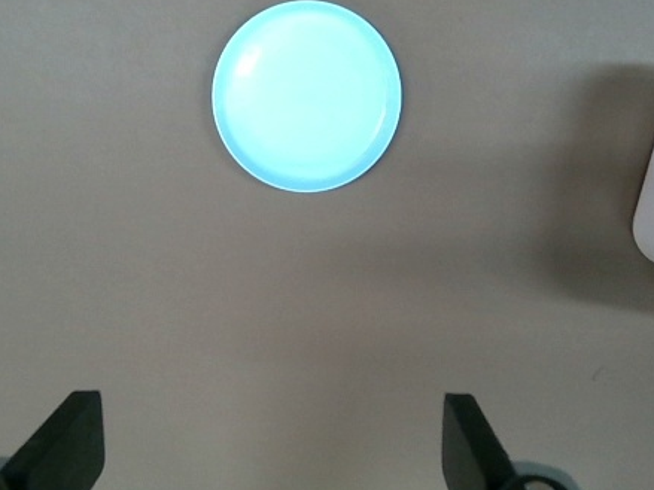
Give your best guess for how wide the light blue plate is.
It's about 7.3in across.

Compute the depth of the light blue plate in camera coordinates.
That's 22.7in.

